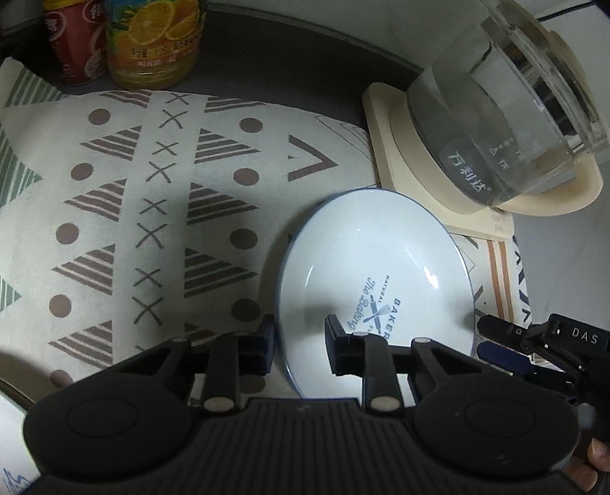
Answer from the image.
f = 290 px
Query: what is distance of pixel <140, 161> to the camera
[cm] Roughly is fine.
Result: 16 cm
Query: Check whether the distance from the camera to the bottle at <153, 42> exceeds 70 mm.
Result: yes
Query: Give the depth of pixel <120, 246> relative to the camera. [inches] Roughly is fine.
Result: 6 in
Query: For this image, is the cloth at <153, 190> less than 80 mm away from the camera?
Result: no
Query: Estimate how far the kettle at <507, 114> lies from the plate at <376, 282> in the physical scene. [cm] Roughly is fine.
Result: 16 cm
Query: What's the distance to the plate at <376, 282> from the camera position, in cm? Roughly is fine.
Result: 20 cm
